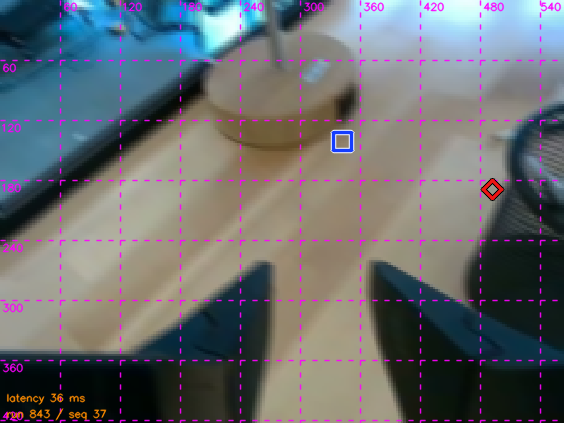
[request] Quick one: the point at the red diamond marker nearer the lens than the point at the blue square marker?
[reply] yes
